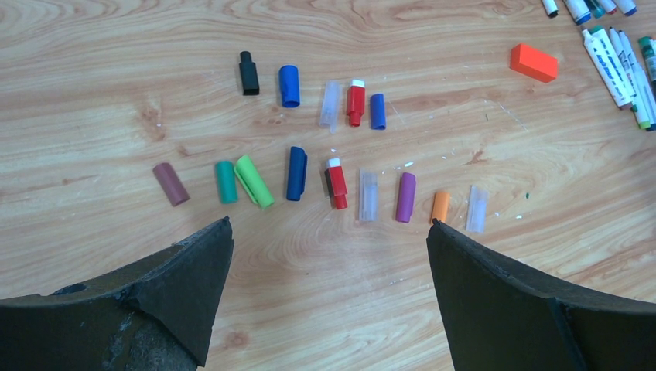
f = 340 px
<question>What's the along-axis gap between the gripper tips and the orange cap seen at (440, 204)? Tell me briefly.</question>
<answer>Around 3.6 in to go.</answer>
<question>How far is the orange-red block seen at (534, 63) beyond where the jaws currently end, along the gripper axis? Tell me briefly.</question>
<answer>9.5 in.</answer>
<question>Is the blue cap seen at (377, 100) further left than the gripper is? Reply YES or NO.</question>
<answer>NO.</answer>
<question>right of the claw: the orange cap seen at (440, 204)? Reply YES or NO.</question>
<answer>YES.</answer>
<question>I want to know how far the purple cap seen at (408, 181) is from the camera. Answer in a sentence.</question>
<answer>It's roughly 11.2 in from the lens.</answer>
